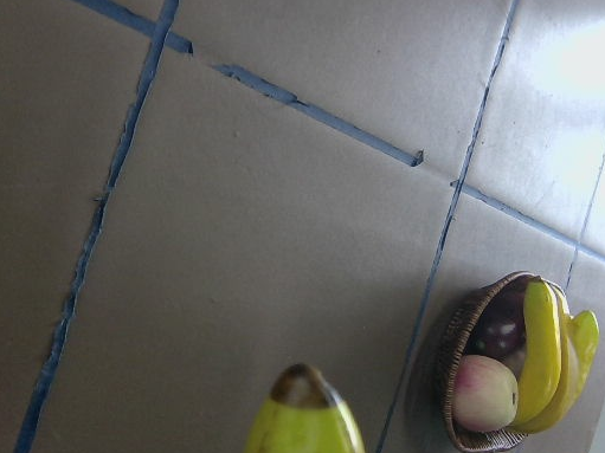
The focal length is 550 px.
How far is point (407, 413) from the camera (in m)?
0.625
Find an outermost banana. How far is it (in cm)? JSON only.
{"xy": [540, 376], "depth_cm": 61.5}
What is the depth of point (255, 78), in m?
0.401
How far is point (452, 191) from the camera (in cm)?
60.6
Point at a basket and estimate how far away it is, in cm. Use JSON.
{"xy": [469, 441], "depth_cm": 65.9}
